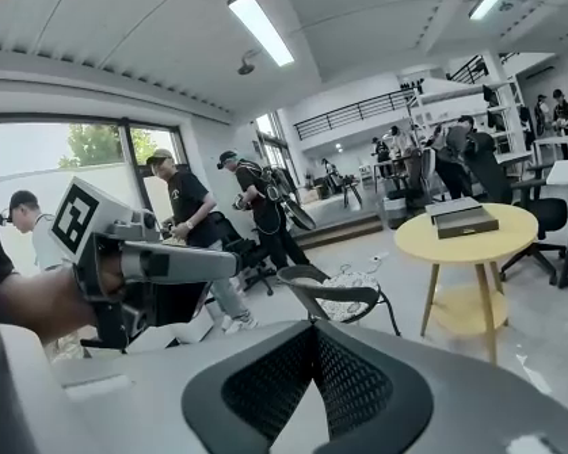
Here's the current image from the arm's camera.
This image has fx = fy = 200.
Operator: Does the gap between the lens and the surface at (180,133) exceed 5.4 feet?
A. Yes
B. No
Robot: A
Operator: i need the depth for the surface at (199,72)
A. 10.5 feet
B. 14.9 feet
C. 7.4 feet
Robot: C
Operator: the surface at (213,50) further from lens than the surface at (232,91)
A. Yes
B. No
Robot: B
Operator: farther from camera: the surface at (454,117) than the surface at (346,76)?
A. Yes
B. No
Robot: B
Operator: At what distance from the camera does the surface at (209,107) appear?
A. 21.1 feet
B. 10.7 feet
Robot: B
